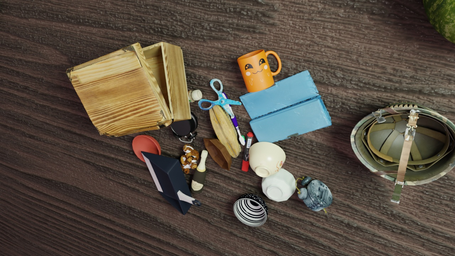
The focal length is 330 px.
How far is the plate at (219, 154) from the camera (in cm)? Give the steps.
Edge pixels: (207, 138), (228, 170)
True size ≈ 12.7 cm
Size in pixels = √((228 - 207)² + (170 - 138)²) = 38 px
Depth = focal length · true size / size in pixels = 330 · 12.7 / 38 = 110.3 cm
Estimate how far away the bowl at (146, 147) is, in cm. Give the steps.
Edge pixels: (134, 137), (145, 161)
True size ≈ 9.8 cm
Size in pixels = √((145 - 134)² + (161 - 137)²) = 26 px
Depth = focal length · true size / size in pixels = 330 · 9.8 / 26 = 124.4 cm
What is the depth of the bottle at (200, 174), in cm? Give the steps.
Edge pixels: (206, 150), (194, 193)
True size ≈ 16.0 cm
Size in pixels = √((206 - 194)² + (193 - 150)²) = 45 px
Depth = focal length · true size / size in pixels = 330 · 16.0 / 45 = 117.3 cm
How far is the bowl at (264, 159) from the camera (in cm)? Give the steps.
Edge pixels: (248, 159), (285, 159)
True size ≈ 11.4 cm
Size in pixels = 285 - 248 = 37 px
Depth = focal length · true size / size in pixels = 330 · 11.4 / 37 = 101.7 cm
